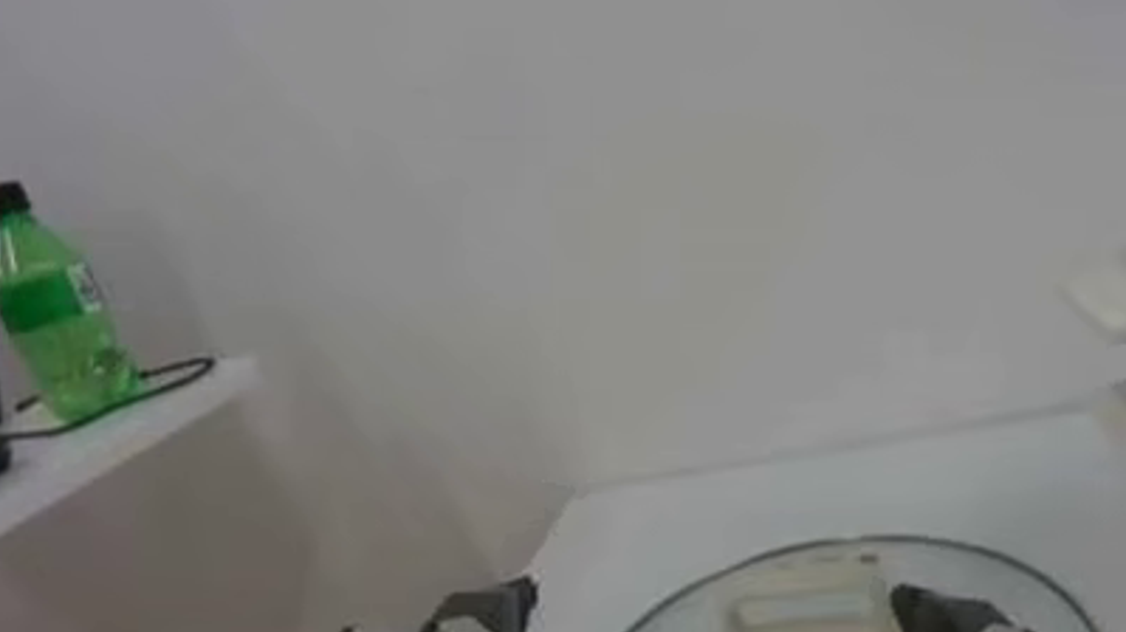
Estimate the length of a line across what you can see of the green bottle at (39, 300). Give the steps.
Physical span ≈ 6.4 cm
Edges: (1, 320), (90, 275)
Span in pixels = √((90 − 1)² + (320 − 275)²) = 100 px
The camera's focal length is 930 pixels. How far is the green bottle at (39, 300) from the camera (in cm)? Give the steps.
Depth = focal length × physical span ÷ span in pixels = 930 × 6.4 ÷ 100 = 59.5 cm
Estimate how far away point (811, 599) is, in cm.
50.8
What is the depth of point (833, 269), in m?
0.71
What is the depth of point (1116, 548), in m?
0.54
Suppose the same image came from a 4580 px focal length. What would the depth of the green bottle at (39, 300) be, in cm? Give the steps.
Depth = focal length × physical span ÷ span in pixels = 4580 × 6.4 ÷ 100 = 293.1 cm
